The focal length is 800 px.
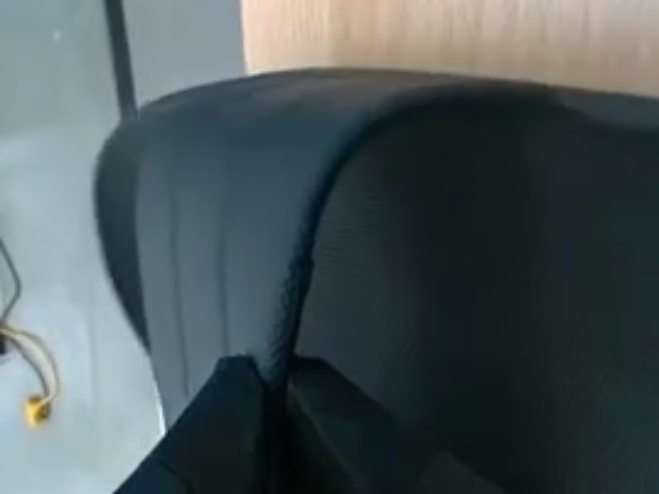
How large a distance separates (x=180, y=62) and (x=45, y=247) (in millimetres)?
870

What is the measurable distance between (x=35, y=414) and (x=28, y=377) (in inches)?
5.71

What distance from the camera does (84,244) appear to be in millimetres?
2082

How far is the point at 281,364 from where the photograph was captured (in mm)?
100

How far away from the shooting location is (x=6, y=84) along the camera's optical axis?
2123 millimetres

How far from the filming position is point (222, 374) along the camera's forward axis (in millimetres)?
95

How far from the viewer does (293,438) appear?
0.089 metres

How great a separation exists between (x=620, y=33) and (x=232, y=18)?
1.426 metres

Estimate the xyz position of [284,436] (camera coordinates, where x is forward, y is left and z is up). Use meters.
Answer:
(0.092, 0.006, -0.022)

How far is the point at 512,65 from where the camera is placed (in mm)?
173

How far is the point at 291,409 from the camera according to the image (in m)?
0.090

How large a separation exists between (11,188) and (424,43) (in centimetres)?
230.2

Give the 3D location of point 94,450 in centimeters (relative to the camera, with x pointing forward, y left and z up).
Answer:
(238.2, 73.0, -63.4)

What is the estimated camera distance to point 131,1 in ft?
5.519

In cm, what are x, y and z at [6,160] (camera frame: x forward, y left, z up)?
(224.3, 95.7, 25.6)

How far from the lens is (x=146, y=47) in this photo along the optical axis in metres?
1.699
